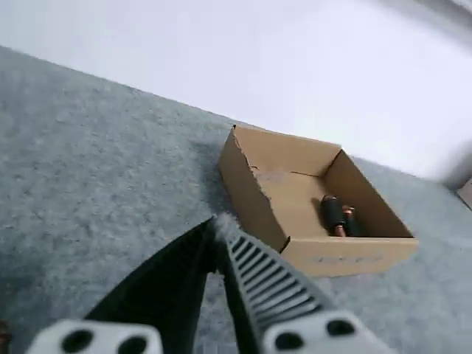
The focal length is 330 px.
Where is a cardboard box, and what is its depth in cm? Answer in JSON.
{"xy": [277, 175], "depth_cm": 40.9}
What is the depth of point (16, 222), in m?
0.230
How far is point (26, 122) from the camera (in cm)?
31.7
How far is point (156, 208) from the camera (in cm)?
29.2
